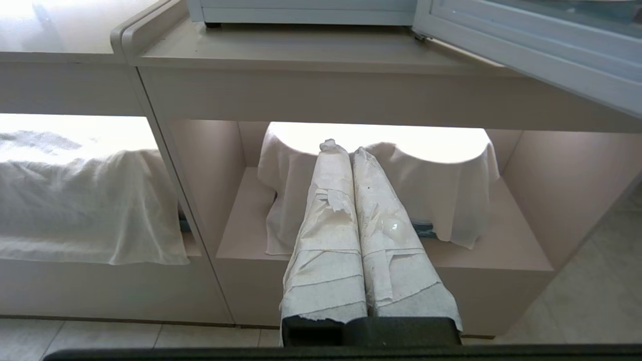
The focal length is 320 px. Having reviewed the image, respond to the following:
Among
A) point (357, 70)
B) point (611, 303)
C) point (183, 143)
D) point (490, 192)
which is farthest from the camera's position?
point (611, 303)

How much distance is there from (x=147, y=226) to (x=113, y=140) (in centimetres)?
22.5

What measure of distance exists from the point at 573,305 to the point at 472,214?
0.722 m

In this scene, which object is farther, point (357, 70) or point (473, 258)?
point (473, 258)

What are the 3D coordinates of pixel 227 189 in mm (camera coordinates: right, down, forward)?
(-248, 23, 858)

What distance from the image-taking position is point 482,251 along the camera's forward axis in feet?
2.666

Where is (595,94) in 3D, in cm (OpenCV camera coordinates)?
(26.8, -8.5, 31.8)

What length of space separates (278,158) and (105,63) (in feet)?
1.255

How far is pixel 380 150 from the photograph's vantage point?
710 mm

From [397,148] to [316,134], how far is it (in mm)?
182

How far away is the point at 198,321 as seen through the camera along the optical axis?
1.026m

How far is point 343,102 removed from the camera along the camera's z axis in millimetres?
493

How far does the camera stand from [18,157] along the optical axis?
2.557ft

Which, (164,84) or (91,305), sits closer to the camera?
(164,84)

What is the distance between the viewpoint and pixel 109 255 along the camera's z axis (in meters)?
0.791

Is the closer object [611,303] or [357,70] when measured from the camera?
[357,70]

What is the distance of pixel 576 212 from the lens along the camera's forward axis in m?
0.702

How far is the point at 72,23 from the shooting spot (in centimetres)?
55.3

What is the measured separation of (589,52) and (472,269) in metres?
0.591

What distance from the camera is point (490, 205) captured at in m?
0.924

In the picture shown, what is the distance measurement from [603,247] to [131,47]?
5.532 ft

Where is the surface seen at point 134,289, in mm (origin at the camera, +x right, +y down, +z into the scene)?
(-523, 302, 902)

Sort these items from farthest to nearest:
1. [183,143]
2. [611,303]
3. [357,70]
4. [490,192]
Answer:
1. [611,303]
2. [490,192]
3. [183,143]
4. [357,70]
